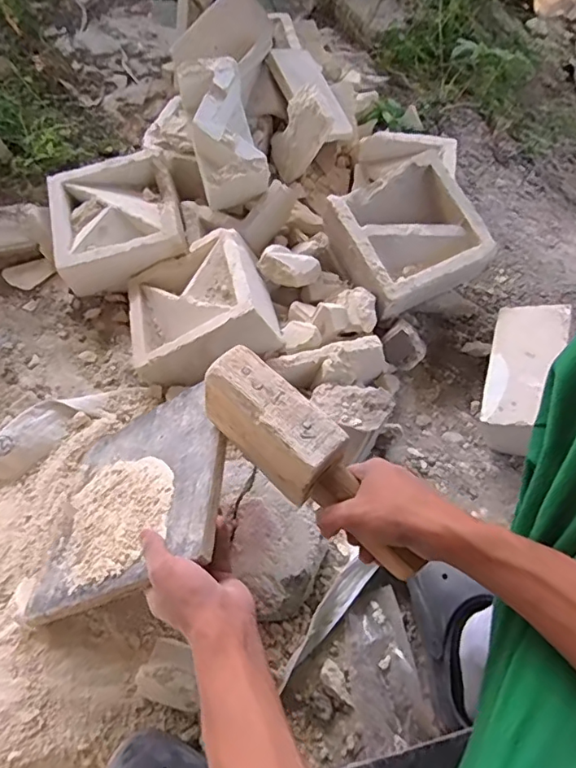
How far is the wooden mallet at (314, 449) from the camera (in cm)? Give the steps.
Edges: (214, 363), (419, 569)
Real span ~ 26.4 cm
Span in the image = sqrt((419 - 214)**2 + (569 - 363)**2) = 291 px
Focal length ~ 530 px
Distance from the camera = focal length * real span / span in the image = 530 * 26.4 / 291 = 48.1 cm
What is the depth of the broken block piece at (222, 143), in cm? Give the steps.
Edges: (205, 59), (243, 204)
Real span ~ 24.6 cm
Span in the image = sqrt((243 - 205)**2 + (204 - 59)**2) = 150 px
Distance from the camera = focal length * real span / span in the image = 530 * 24.6 / 150 = 86.9 cm
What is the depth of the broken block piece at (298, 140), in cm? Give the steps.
Edges: (318, 95), (280, 178)
Real span ~ 16.8 cm
Span in the image = sqrt((318 - 280)**2 + (178 - 95)**2) = 91 px
Distance from the camera = focal length * real span / span in the image = 530 * 16.8 / 91 = 97.8 cm
